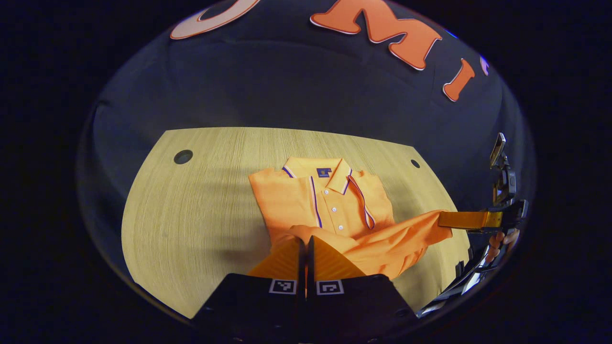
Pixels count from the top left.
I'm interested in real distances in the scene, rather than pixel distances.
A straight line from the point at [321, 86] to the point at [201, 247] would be 50.2cm long.
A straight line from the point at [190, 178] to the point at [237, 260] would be 23.0cm long.
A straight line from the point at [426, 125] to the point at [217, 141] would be 79.5cm long.
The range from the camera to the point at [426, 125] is 47.4cm.
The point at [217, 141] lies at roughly 38.0cm from the camera.
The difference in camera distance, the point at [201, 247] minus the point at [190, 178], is -9.0cm.
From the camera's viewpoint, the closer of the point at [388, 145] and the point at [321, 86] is the point at [321, 86].
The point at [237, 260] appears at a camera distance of 19.7cm.
